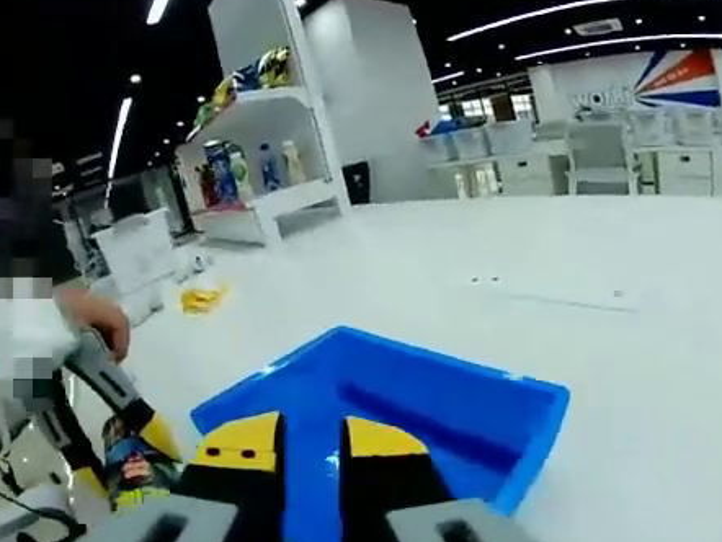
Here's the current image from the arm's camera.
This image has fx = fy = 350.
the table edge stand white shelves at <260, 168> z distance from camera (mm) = 1451
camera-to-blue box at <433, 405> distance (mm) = 267
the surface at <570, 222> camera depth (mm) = 651
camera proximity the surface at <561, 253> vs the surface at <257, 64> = surface at <561, 253>
